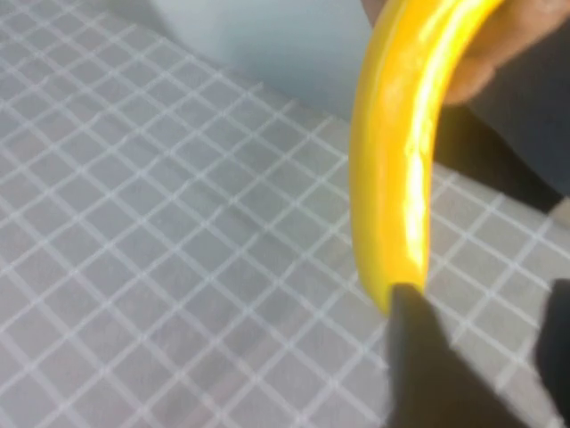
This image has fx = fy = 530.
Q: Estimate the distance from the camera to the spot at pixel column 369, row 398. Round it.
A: 44 cm
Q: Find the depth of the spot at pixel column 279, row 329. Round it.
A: 46 cm
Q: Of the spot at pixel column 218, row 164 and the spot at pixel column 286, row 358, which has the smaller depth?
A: The spot at pixel column 286, row 358
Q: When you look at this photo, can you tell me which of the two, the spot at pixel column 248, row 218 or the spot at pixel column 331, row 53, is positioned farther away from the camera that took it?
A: The spot at pixel column 331, row 53
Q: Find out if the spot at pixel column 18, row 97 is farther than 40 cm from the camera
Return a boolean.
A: True
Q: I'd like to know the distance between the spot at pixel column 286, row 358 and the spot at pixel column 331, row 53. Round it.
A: 36 cm
